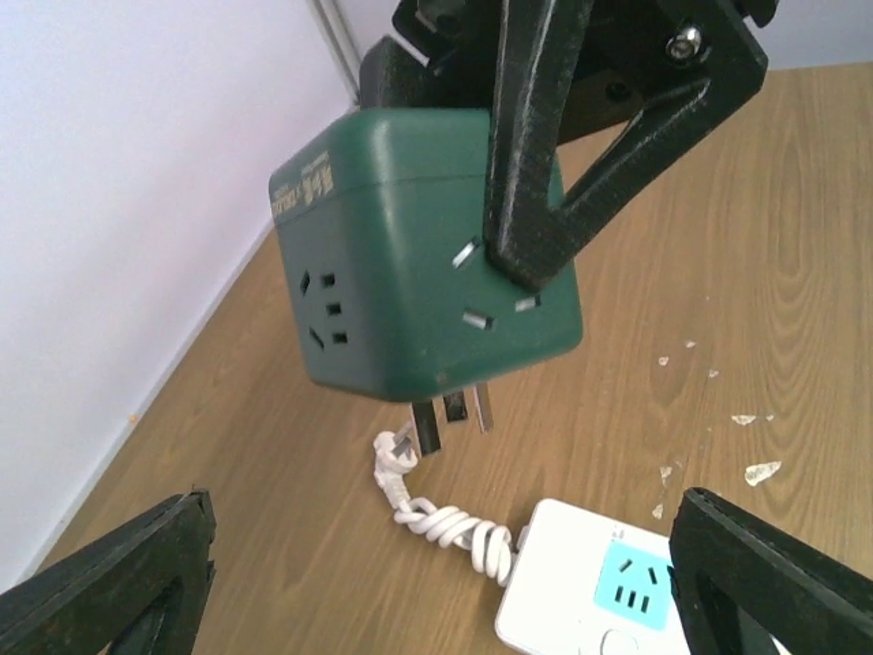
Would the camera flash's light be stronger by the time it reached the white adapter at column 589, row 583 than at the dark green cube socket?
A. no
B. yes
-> A
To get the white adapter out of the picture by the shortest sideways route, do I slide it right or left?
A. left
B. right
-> B
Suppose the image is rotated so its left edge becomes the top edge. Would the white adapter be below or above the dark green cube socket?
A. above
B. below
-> B
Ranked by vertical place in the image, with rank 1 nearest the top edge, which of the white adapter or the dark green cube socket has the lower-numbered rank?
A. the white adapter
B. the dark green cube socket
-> B
